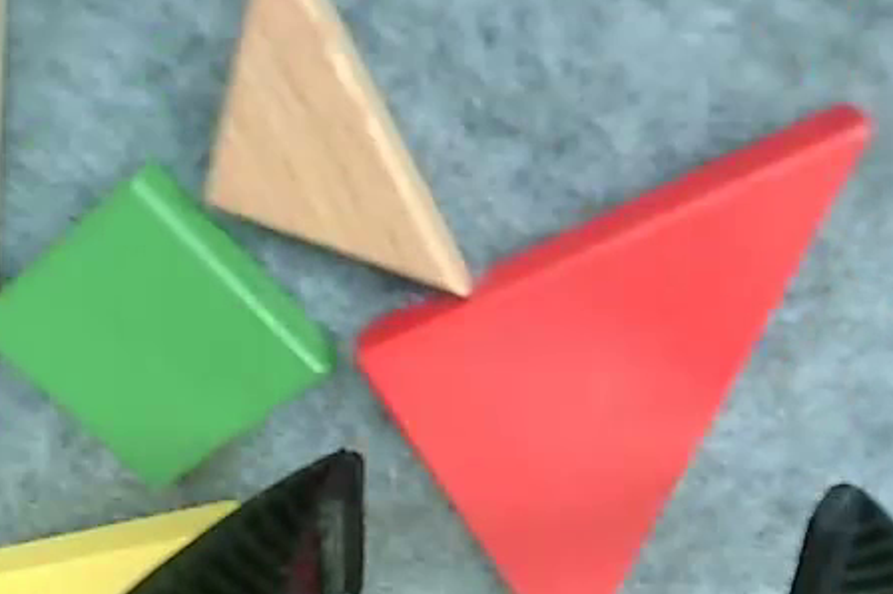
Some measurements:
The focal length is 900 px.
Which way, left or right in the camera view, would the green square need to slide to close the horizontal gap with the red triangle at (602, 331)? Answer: Right.
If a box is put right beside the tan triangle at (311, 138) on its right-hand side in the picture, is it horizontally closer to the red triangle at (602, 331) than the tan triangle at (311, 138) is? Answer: Yes.
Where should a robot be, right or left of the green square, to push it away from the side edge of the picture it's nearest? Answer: Left.
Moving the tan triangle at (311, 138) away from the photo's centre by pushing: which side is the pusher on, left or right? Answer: Right.
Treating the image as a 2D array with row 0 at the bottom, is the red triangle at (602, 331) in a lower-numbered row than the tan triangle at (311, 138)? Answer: Yes.
